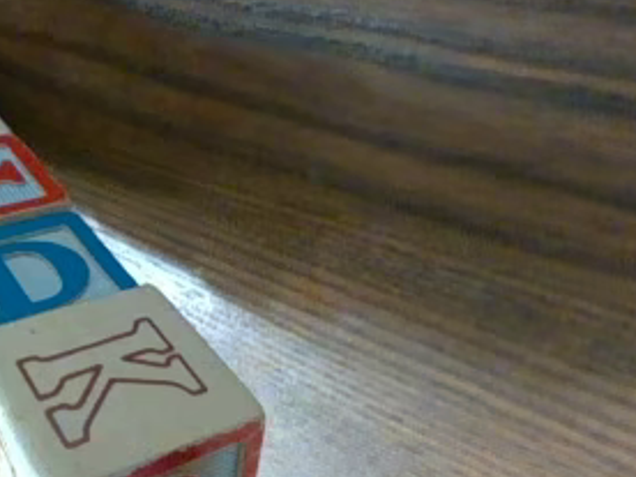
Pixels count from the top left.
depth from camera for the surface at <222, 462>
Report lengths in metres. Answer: 0.10
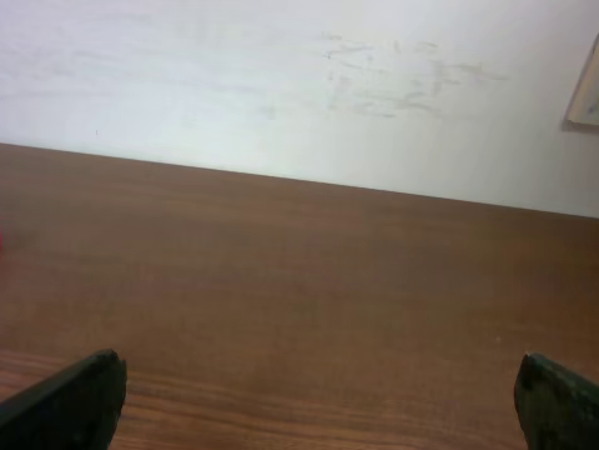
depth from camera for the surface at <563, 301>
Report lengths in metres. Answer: 0.42
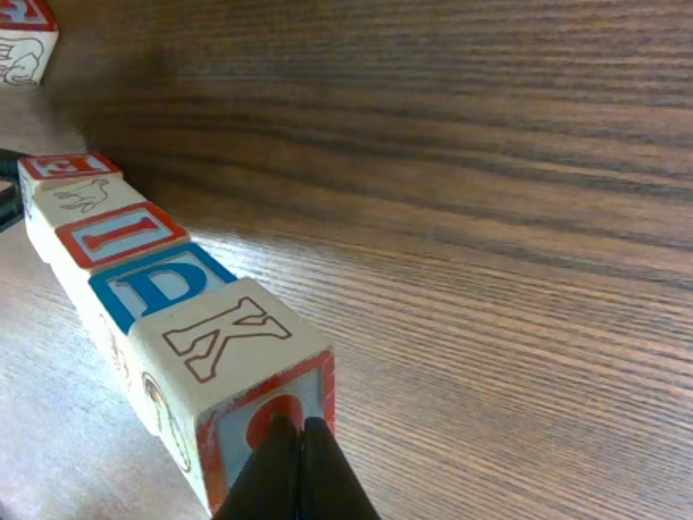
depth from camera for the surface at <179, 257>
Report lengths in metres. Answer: 0.13
